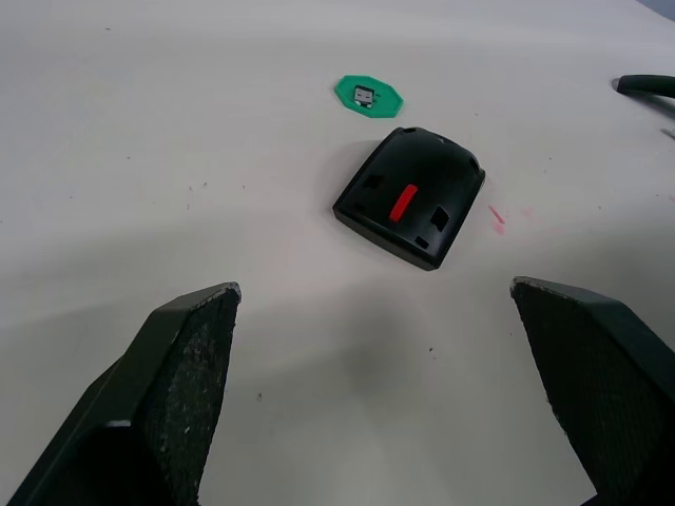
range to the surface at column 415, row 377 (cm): 15
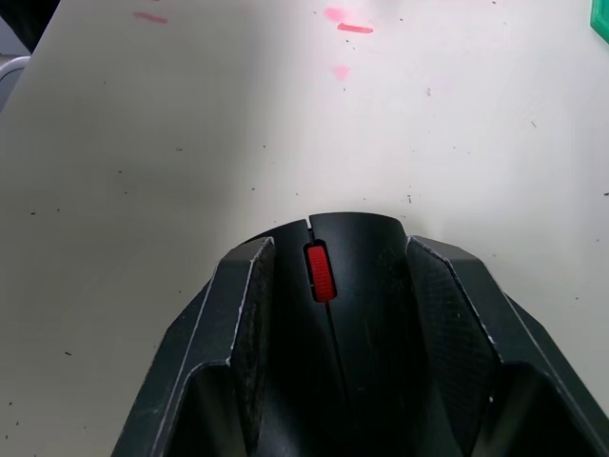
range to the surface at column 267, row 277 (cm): 9
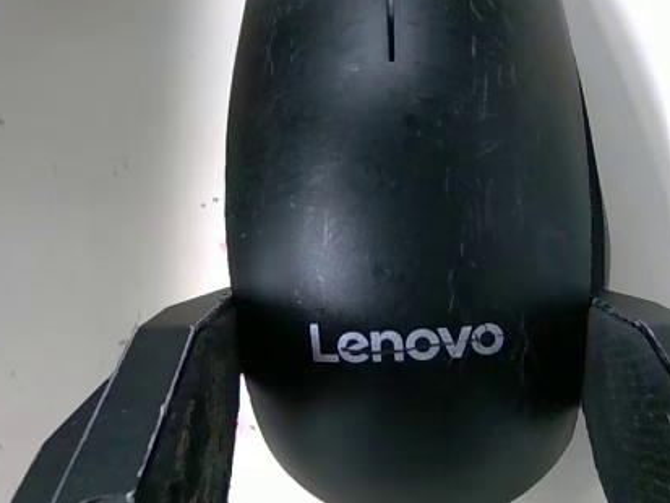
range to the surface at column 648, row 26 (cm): 13
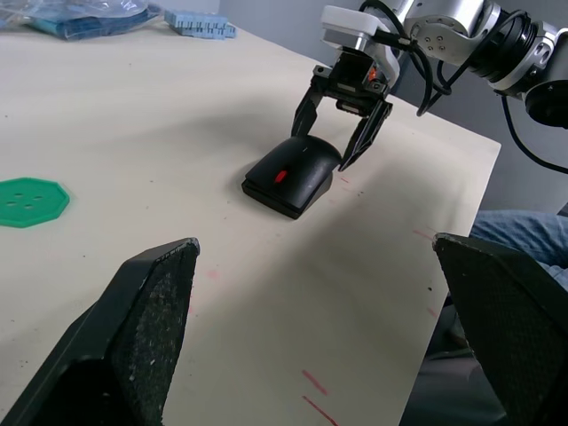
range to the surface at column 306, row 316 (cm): 20
